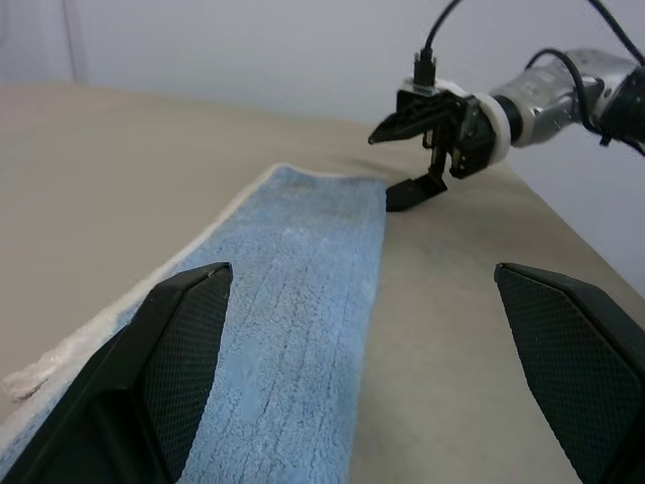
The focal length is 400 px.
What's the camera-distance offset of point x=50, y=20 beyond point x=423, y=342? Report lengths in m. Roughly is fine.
0.49 metres
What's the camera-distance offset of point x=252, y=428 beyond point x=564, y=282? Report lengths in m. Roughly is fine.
0.06 metres
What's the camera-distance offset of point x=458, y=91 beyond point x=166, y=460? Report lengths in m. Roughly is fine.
0.26 metres
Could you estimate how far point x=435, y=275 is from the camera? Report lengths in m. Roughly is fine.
0.25 metres
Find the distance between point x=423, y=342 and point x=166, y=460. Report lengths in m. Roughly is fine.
0.15 metres
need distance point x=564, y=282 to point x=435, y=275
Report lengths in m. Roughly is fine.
0.17 metres
